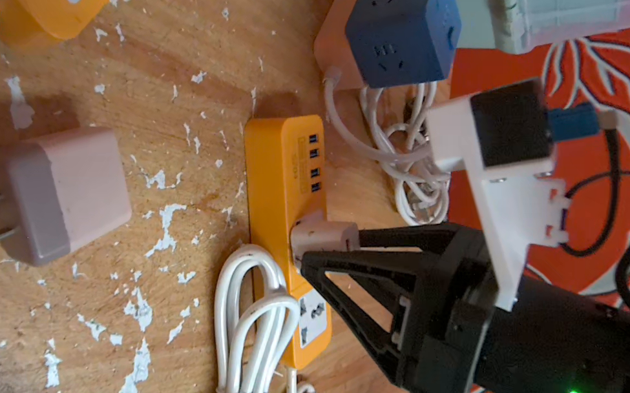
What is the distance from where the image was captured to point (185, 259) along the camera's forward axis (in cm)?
24.0

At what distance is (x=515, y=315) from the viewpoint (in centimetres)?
22.2

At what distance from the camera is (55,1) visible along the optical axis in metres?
0.13

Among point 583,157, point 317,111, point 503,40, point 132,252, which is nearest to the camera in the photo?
point 132,252

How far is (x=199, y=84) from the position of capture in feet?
0.78

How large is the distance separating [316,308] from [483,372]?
0.12m

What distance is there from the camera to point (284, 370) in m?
0.34

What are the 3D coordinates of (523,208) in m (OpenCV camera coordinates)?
(0.087, 0.004, 0.207)

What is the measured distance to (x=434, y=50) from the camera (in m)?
0.31

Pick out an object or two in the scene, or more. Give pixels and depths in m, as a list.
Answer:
- loose pink adapter (63,194): 0.145 m

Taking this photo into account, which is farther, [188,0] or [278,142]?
[278,142]

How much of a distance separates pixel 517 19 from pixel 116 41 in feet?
1.27

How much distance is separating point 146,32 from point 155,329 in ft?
0.48

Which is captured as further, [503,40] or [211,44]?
[503,40]

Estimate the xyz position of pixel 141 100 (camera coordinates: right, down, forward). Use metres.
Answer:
(-0.087, -0.045, 0.203)

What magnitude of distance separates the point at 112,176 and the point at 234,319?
0.421ft

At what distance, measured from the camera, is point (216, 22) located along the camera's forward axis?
0.24 meters

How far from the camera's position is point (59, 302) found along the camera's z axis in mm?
174
